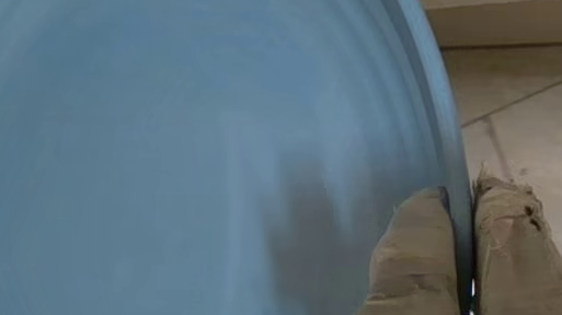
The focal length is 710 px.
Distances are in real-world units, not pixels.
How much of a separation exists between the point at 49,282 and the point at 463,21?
0.475 m

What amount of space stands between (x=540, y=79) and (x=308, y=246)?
0.574 m

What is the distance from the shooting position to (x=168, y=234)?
0.201m

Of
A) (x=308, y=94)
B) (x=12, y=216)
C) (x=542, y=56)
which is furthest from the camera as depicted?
(x=542, y=56)

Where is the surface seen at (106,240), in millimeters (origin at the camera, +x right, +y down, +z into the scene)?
(-48, 24, 210)

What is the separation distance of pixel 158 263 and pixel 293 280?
4.2 centimetres

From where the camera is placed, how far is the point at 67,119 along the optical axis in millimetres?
214

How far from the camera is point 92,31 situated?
20.6 cm

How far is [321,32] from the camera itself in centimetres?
17.2

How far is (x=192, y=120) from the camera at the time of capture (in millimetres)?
196

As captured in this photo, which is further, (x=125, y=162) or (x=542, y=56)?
(x=542, y=56)

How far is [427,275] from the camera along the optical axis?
0.107 m

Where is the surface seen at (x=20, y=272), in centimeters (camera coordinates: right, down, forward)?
(-7.5, 3.5, 22.1)

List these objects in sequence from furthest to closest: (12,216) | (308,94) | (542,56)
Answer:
1. (542,56)
2. (12,216)
3. (308,94)

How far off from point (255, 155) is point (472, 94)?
1.889ft

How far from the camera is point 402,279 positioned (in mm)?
107

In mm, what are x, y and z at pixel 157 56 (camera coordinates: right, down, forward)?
(-31, -26, 199)

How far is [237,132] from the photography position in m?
0.190

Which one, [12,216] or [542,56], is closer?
[12,216]

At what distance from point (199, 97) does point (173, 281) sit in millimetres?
51

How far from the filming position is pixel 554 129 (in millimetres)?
672

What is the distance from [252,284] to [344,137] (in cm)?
4.8
